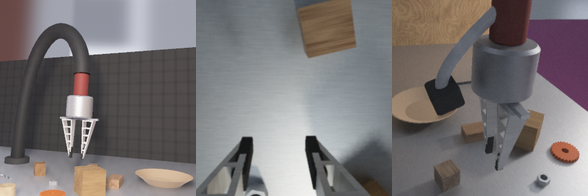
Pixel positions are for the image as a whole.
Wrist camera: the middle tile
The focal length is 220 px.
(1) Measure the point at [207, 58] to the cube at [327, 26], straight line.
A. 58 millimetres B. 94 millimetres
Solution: B
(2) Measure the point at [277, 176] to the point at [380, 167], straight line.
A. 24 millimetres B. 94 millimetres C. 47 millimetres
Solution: B
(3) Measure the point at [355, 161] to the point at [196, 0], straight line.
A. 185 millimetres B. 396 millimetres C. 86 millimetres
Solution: A
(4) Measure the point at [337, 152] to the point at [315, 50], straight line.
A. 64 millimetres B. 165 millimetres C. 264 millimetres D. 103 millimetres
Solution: D
